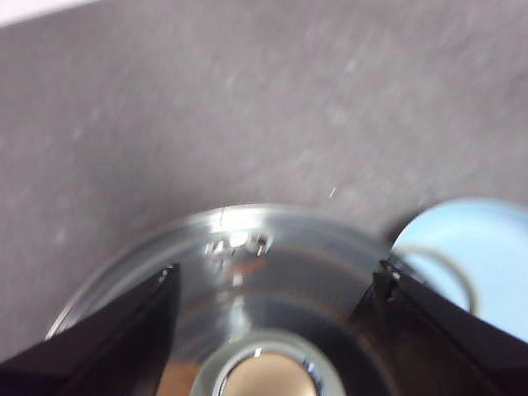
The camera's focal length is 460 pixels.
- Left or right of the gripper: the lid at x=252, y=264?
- Looks like left.
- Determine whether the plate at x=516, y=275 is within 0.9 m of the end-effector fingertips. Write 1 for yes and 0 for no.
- 1
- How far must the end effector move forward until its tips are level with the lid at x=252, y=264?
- 153 mm from the fingertips.
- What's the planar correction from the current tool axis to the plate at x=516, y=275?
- You'd move 218 mm right and 156 mm down.
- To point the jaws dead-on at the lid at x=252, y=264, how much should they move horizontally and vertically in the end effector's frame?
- Go 17 mm left and 85 mm down.
